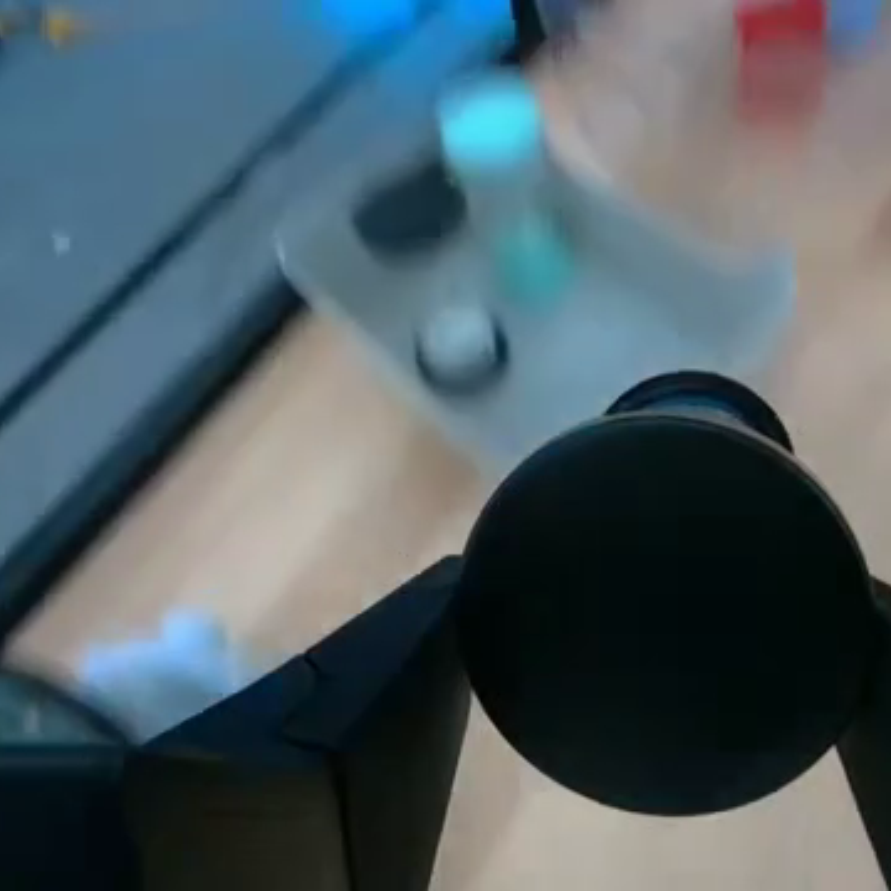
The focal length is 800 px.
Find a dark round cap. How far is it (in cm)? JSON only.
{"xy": [667, 619], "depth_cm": 8.8}
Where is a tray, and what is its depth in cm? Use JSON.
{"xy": [671, 308], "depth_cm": 38.7}
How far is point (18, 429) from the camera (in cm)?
153.6
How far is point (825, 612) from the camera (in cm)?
8.6
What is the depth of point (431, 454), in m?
0.379
